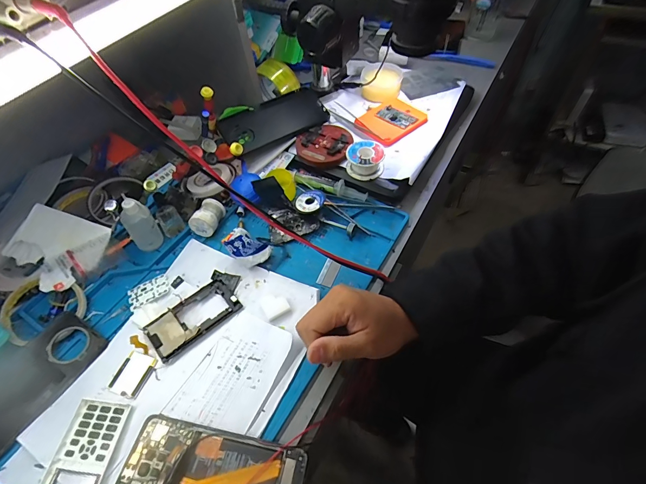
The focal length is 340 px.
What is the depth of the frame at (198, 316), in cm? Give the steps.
Edges: (151, 344), (240, 277)
Real span: about 13.2 cm
Apparent span = sqrt((240 - 151)^2 + (344 - 277)^2) = 111 px
Distance = focal length * real span / apparent span = 340 * 13.2 / 111 = 40.4 cm
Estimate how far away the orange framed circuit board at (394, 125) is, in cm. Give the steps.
Edges: (354, 123), (427, 116)
Real span: about 12.4 cm
Apparent span = sqrt((427 - 354)^2 + (123 - 116)^2) = 73 px
Distance = focal length * real span / apparent span = 340 * 12.4 / 73 = 57.8 cm
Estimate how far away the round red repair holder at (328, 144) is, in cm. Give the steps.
Edges: (295, 142), (353, 142)
Real span: about 9.0 cm
Apparent span = 353 - 295 = 58 px
Distance = focal length * real span / apparent span = 340 * 9.0 / 58 = 52.8 cm
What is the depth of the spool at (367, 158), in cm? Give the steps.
Edges: (365, 140), (365, 181)
Real span: about 6.1 cm
Apparent span = 181 - 140 = 41 px
Distance = focal length * real span / apparent span = 340 * 6.1 / 41 = 50.6 cm
